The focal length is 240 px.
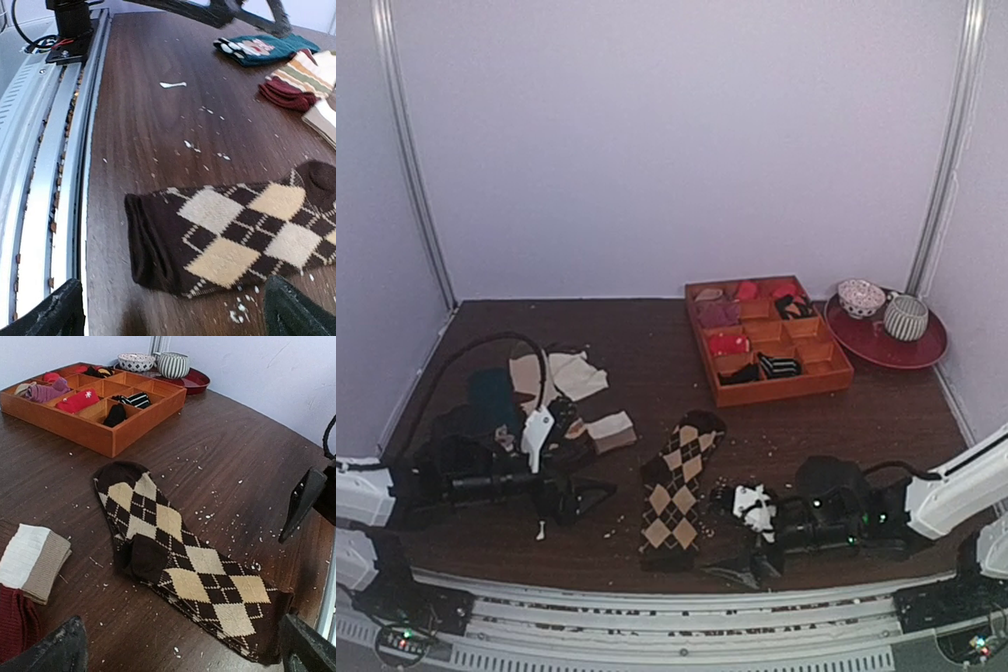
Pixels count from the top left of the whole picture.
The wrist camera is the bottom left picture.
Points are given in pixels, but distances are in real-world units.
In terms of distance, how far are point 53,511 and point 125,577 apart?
0.124m

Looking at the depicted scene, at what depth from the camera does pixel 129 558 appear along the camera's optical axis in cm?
22.7

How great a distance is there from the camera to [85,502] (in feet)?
0.931

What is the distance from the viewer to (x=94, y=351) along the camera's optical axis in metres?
0.583

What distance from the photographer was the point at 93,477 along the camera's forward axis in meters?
0.318

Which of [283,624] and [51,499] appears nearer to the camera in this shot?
[283,624]

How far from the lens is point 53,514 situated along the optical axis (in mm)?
263

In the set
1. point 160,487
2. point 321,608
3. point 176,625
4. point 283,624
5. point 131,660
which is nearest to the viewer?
point 283,624

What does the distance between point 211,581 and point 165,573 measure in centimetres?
4.9

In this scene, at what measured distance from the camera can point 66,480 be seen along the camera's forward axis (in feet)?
0.999

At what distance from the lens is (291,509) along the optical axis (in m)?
0.230

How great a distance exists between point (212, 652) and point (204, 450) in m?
0.321

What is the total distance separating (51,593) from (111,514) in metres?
0.110

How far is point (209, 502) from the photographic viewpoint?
31.8 centimetres

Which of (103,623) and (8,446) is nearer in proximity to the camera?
(103,623)

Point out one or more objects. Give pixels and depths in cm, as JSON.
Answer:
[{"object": "socks", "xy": [189, 561], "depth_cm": 23.9}]

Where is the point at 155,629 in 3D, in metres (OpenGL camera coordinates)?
(-0.012, -0.114, -0.193)

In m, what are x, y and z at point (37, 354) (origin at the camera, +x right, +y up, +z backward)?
(-0.328, 0.370, -0.444)
